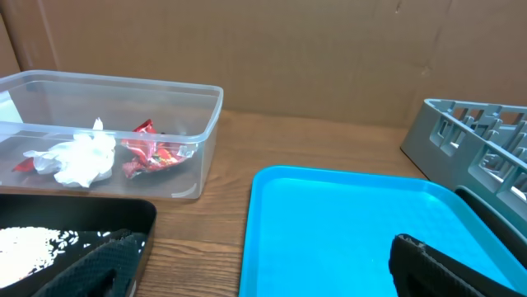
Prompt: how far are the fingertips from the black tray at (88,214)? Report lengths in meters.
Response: About 0.266m from the black tray.

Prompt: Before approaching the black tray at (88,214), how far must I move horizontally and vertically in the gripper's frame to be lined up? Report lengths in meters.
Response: Move 0.187m left and 0.114m down.

